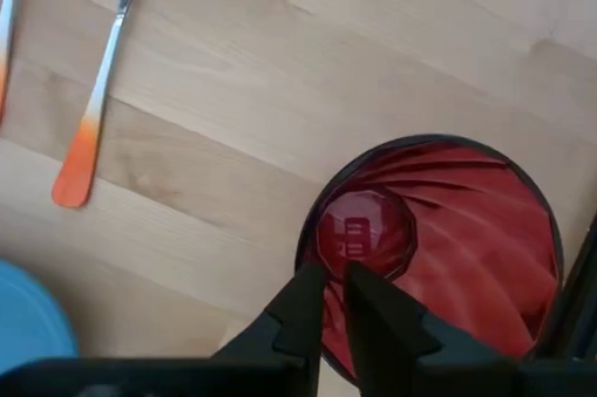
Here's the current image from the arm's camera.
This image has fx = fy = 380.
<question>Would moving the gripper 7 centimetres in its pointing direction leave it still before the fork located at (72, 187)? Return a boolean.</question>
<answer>True</answer>
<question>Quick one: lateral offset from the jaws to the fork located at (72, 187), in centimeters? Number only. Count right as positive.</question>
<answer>-14.5</answer>
